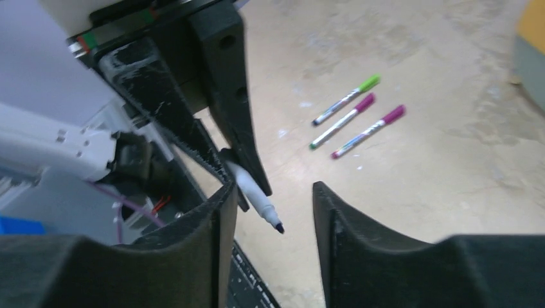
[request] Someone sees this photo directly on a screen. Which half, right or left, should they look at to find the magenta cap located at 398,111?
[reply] right
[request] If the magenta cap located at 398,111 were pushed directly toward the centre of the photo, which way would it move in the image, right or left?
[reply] left
